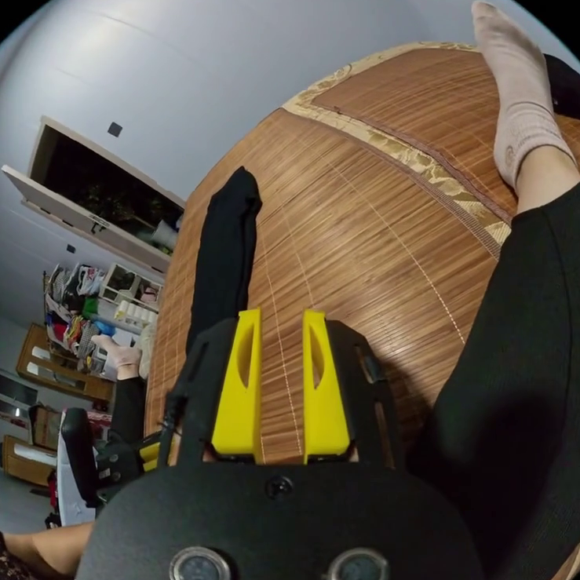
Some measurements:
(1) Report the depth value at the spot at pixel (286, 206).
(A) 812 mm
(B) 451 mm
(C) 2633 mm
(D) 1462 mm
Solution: (B)
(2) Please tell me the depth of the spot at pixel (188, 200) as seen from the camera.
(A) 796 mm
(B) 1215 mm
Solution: (B)
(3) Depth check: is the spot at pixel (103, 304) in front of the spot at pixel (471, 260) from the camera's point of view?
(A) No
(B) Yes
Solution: (A)
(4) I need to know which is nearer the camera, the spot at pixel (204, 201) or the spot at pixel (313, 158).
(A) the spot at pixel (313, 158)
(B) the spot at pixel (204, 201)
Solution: (A)
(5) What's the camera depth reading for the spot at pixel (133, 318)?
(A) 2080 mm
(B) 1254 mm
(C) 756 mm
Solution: (A)
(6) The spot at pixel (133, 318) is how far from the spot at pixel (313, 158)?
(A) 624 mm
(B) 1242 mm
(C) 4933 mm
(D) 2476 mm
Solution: (D)
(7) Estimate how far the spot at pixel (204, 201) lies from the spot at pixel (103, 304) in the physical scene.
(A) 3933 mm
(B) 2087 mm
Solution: (B)
